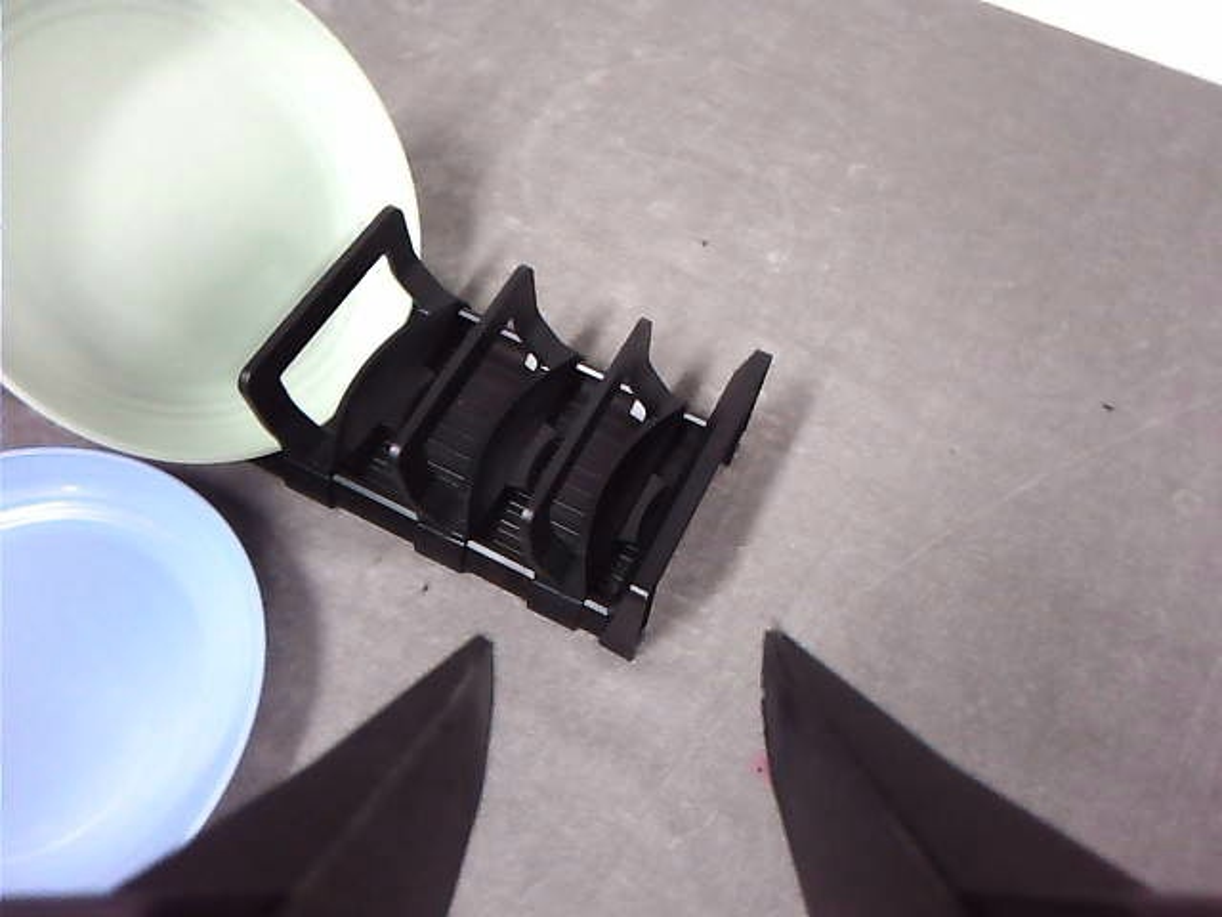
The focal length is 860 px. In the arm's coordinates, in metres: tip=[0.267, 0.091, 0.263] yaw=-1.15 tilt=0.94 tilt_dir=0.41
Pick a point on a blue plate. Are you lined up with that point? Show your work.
Blue plate: pixel (128, 591)
Going straight down, the gripper lands at: (609, 878)
Error right in the image ≈ -0.199 m
Error up in the image ≈ 0.100 m
Image right, in the arm's axes = (cos(yaw), sin(yaw)) = (cos(-1.15), sin(-1.15)) = (0.408, -0.913)
Image up, in the arm's axes = (-sin(yaw), cos(yaw)) = (0.913, 0.408)
Move = error right × image right + error up × image up = -0.199 × (0.408, -0.913) + 0.100 × (0.913, 0.408) = (0.010, 0.222) m
New position = tip + move = (0.267, 0.091) + (0.010, 0.222) = (0.277, 0.313) m
Length of the move = √(0.010² + 0.222²) = 0.222 m
Lined up (within 0.02 m)? 0.222 ≥ 0.02, so no
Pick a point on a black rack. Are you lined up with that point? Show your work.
Black rack: pixel (548, 476)
Going straight down, the gripper lands at: (609, 878)
Error right in the image ≈ -0.026 m
Error up in the image ≈ 0.122 m
Image right, in the arm's axes = (cos(yaw), sin(yaw)) = (cos(-1.15), sin(-1.15)) = (0.408, -0.913)
Image up, in the arm's axes = (-sin(yaw), cos(yaw)) = (0.913, 0.408)
Move = error right × image right + error up × image up = -0.026 × (0.408, -0.913) + 0.122 × (0.913, 0.408) = (0.101, 0.074) m
New position = tip + move = (0.267, 0.091) + (0.101, 0.074) = (0.368, 0.165) m
Length of the move = √(0.101² + 0.074²) = 0.125 m
Lined up (within 0.02 m)? 0.125 ≥ 0.02, so no
